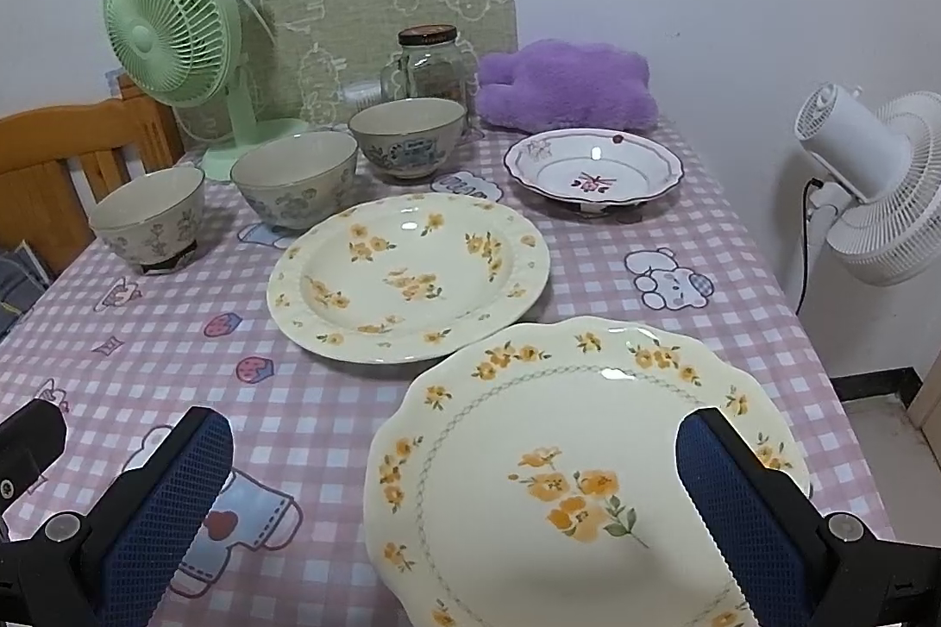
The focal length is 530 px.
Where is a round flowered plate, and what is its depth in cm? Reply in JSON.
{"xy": [408, 273], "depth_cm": 41.8}
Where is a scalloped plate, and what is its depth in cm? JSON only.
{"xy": [587, 496], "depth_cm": 24.4}
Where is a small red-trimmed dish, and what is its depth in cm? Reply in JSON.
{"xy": [592, 172], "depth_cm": 54.2}
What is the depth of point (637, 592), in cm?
19.4
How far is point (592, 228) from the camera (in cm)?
46.2
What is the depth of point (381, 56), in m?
0.708
